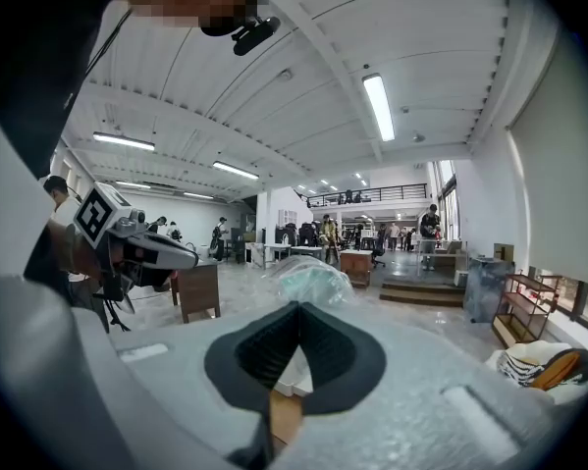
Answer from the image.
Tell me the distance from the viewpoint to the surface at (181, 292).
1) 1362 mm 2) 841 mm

1)

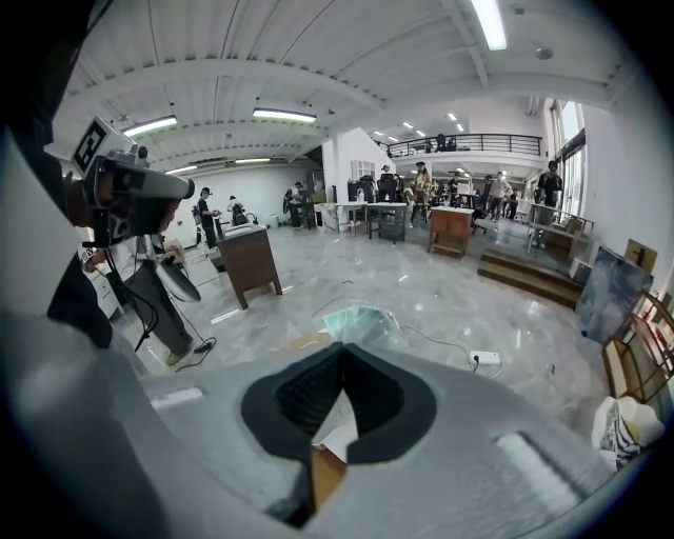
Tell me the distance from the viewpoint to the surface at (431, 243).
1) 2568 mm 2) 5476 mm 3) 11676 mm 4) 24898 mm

1)

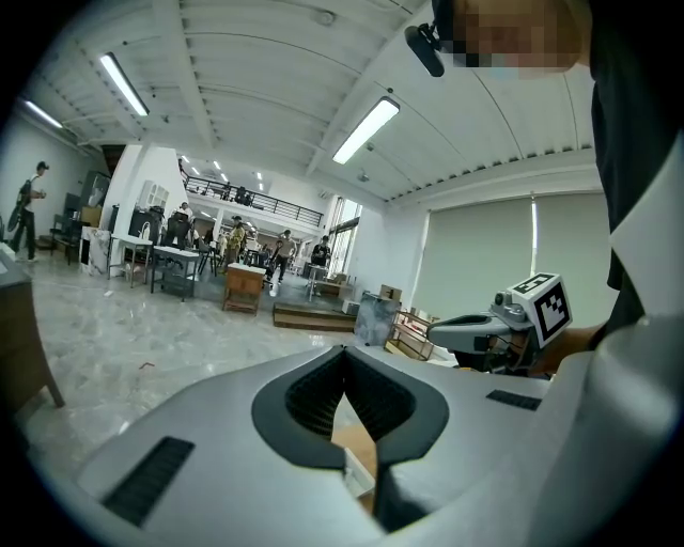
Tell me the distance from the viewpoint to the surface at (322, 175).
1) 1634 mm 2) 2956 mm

2)

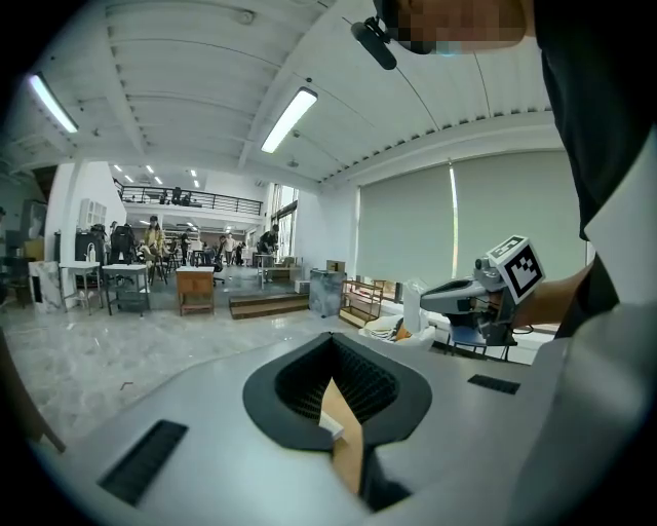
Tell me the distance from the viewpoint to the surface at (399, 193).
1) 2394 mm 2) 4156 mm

1)

